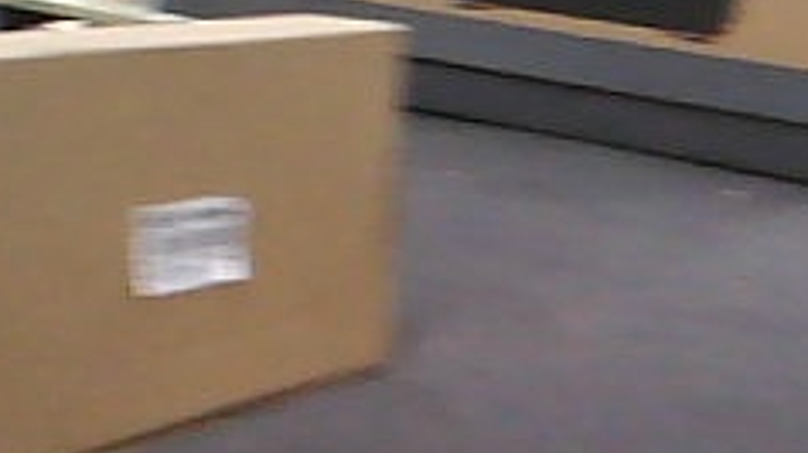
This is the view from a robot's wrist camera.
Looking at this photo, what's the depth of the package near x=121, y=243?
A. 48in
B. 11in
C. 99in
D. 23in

D.

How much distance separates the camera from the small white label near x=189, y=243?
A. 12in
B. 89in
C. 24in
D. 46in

C.

